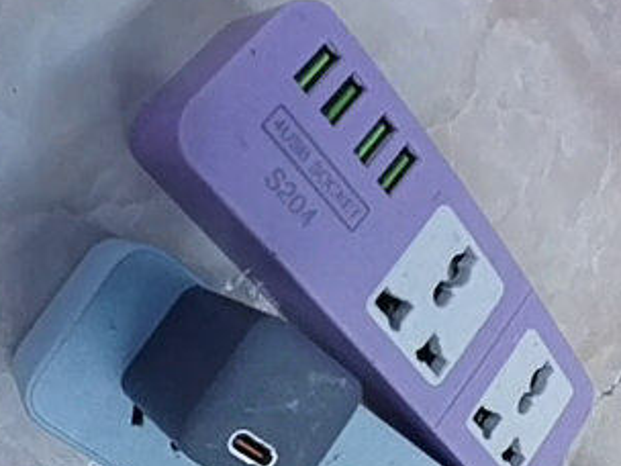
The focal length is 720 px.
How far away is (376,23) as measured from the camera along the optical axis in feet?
0.652

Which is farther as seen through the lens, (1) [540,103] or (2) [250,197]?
(1) [540,103]

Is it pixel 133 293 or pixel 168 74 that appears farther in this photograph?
pixel 168 74

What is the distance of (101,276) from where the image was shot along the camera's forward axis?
0.454ft

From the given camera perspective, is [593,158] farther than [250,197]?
Yes

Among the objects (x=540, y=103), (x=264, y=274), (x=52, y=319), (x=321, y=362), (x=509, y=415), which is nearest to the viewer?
(x=321, y=362)

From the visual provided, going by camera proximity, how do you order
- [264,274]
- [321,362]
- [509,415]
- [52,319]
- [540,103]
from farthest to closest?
[540,103] → [509,415] → [264,274] → [52,319] → [321,362]

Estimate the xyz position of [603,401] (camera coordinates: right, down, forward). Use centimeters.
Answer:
(12.0, 6.8, 27.3)

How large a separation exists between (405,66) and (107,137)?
9.1 centimetres

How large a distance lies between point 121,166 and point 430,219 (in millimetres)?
75

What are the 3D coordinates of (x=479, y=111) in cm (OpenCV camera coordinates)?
(5.4, -3.7, 22.2)

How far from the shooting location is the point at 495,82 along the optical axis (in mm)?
225

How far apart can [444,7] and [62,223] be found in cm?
13.1

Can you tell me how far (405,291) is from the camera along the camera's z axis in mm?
171

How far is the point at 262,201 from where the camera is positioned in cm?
15.0

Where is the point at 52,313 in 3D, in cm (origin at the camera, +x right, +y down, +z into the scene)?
(-5.5, 1.8, 14.8)

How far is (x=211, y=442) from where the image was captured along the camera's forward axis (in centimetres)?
11.6

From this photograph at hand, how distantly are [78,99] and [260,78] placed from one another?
0.044 m

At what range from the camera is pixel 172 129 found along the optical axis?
0.142 m

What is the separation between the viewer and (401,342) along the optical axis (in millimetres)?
172

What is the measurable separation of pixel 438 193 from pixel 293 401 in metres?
0.073

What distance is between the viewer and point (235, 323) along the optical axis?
124 mm
